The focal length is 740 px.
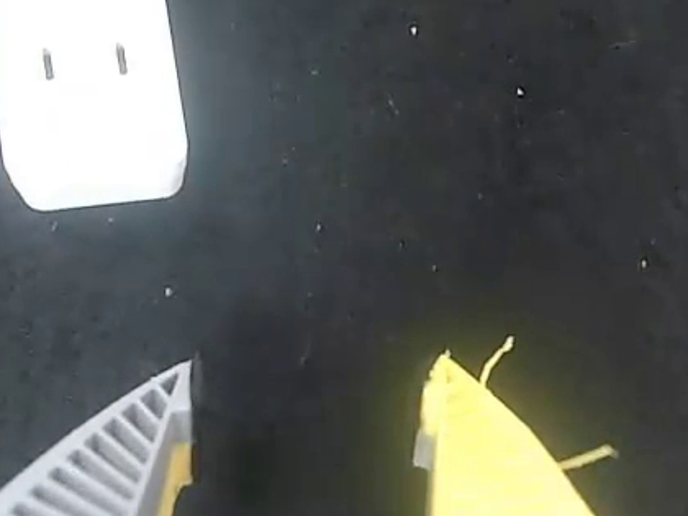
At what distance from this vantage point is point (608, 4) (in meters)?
0.181

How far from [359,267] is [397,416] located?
3.2 centimetres

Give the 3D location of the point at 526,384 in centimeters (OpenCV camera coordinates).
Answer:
(3.9, 2.7, 16.3)

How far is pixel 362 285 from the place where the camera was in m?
0.155

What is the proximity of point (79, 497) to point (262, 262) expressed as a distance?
0.224 ft

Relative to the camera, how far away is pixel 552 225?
169 mm

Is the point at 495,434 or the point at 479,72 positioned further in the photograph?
the point at 479,72

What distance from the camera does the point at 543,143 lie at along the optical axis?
171mm

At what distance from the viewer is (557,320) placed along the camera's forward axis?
16.7cm

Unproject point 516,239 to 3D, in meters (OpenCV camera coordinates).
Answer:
(0.037, -0.004, 0.166)

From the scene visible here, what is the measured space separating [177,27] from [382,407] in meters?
0.088

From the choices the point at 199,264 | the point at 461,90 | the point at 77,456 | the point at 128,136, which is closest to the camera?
the point at 77,456

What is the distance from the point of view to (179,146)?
130 mm

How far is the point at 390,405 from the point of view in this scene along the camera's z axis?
154mm

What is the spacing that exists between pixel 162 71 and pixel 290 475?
0.081 m

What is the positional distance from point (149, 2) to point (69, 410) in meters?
0.076

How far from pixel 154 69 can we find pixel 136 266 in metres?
0.038

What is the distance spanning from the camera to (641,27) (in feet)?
0.598

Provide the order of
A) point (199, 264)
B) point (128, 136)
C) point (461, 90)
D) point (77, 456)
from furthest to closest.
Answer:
point (461, 90) > point (199, 264) > point (128, 136) > point (77, 456)

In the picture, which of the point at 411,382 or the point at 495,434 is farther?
the point at 411,382

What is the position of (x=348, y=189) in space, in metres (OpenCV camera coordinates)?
(0.001, -0.014, 0.157)

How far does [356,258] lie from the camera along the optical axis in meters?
0.155

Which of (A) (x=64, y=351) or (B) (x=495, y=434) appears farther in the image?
(A) (x=64, y=351)
